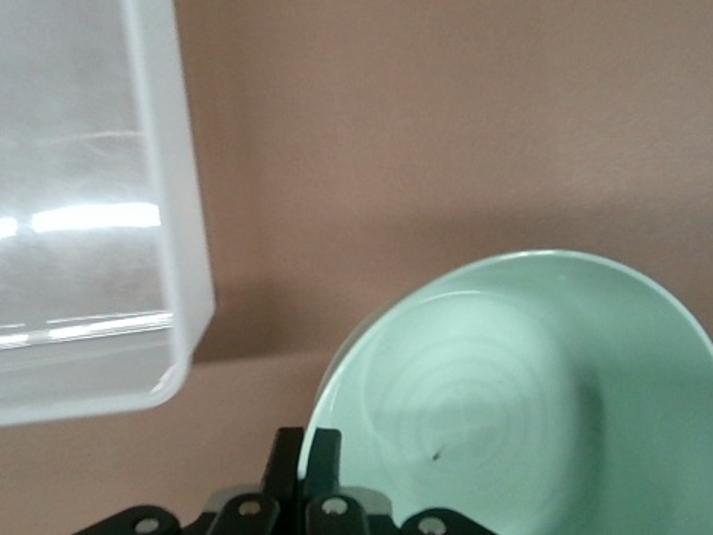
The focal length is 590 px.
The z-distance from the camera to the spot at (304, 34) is 27.4 centimeters.
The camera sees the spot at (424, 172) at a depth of 28.2 centimeters.
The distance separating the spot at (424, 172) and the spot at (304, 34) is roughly 8.6 centimeters.
